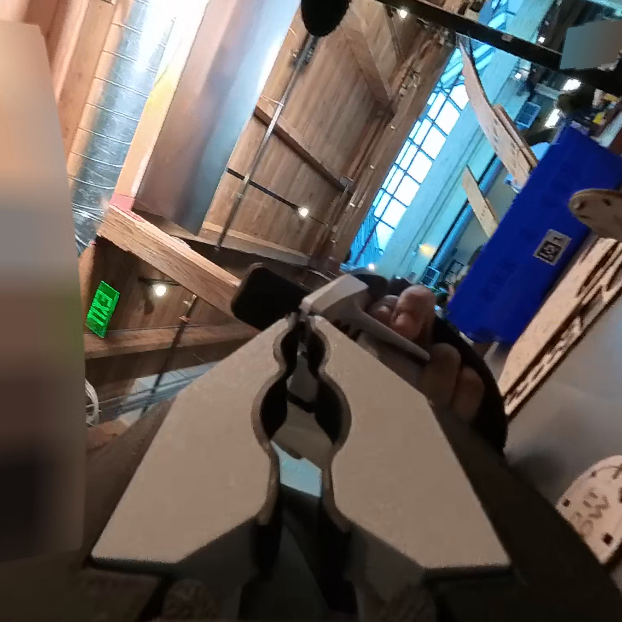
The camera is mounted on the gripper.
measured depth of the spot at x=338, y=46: 5050 mm
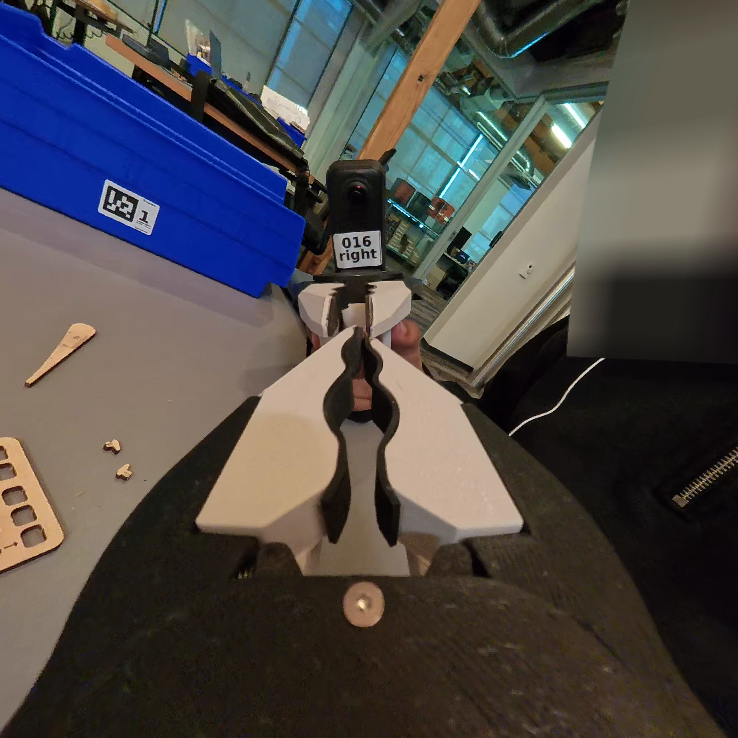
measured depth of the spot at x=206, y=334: 278 mm
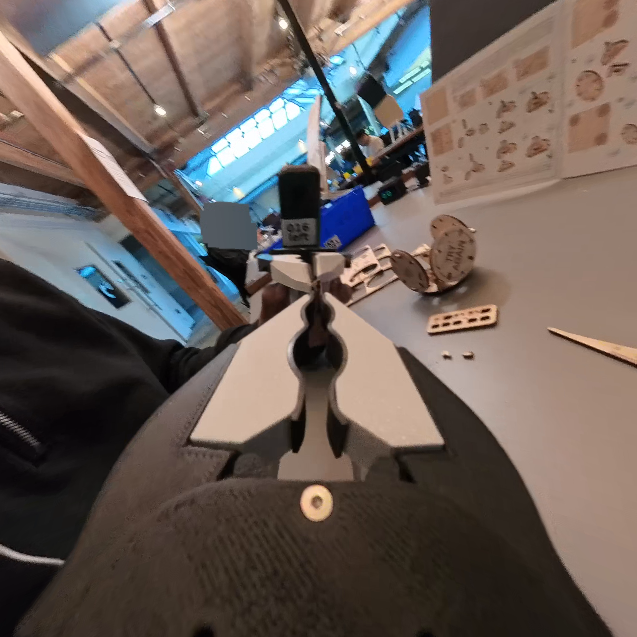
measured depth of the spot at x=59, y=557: 161 mm
